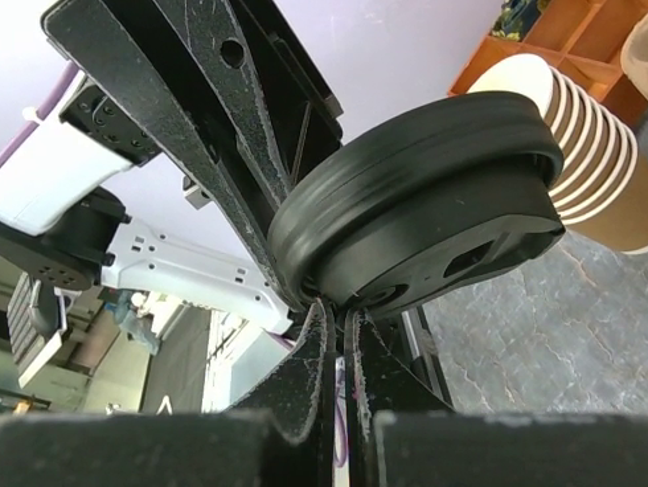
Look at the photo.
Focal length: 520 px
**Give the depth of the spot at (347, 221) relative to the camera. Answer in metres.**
0.122 metres

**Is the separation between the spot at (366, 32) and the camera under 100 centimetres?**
yes

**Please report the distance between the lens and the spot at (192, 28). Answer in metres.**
0.166 metres

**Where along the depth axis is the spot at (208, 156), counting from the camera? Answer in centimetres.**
17.1 centimetres

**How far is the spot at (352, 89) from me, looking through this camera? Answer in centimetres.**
76.1 centimetres

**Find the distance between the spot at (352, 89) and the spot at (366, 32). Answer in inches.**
3.3 inches

